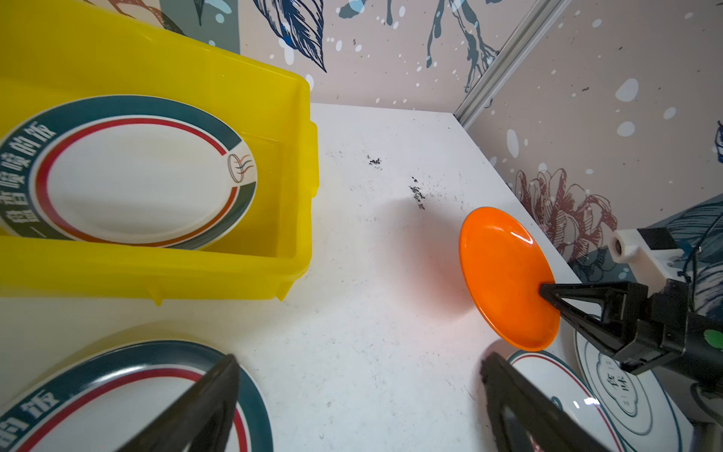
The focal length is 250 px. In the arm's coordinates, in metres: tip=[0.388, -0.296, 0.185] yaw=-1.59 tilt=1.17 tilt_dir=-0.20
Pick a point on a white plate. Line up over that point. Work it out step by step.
White plate: pixel (128, 176)
Where the gripper would land: (282, 406)
Offset right in the picture ≈ -0.181 m
Offset up in the picture ≈ 0.172 m
Picture right, in the arm's axes = (cos(yaw), sin(yaw)) = (cos(-1.59), sin(-1.59)) = (-0.019, -1.000)
Picture up, in the arm's axes = (-sin(yaw), cos(yaw)) = (1.000, -0.019)
Move = offset right · picture right + offset up · picture up = -0.181 · (-0.019, -1.000) + 0.172 · (1.000, -0.019) = (0.175, 0.178) m
Goal = tip + move = (0.388, -0.296) + (0.175, 0.178) = (0.563, -0.118) m
Distance to move = √(0.175² + 0.178²) = 0.250 m
Lined up before moving (within 0.02 m)? 0.250 ≥ 0.02, so no
